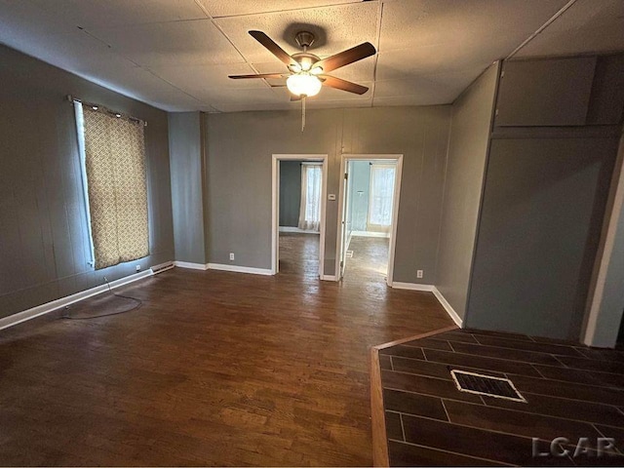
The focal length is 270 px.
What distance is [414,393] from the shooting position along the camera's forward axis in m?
1.88

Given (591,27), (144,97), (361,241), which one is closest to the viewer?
(591,27)

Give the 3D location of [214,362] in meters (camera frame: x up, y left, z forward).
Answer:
(-1.07, 0.81, 2.22)

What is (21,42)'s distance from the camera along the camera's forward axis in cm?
241

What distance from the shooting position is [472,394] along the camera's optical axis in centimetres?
187

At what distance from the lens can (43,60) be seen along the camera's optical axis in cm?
277

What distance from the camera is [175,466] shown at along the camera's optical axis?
1377 millimetres

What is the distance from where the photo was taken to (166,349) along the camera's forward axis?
2375mm

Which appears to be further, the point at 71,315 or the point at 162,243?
the point at 162,243

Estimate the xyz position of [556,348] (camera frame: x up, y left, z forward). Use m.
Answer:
(-1.07, -2.28, 2.49)

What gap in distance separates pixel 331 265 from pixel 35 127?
3.92 m

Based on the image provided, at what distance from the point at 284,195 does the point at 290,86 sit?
6.65 meters

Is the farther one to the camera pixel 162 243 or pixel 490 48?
pixel 162 243

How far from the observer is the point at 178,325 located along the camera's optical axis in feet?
9.24

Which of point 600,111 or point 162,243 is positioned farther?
point 162,243

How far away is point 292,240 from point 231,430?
600cm

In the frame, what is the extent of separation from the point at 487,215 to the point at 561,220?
0.62 m

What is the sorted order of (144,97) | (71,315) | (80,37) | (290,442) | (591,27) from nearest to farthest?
(290,442), (591,27), (80,37), (71,315), (144,97)

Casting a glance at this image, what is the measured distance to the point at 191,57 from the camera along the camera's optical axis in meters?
2.54

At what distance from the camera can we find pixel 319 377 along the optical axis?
6.81 ft

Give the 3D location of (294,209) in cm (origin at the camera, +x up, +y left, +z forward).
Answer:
(82, 56, 876)

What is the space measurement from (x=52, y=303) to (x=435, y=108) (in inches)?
211

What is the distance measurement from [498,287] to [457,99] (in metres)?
2.40
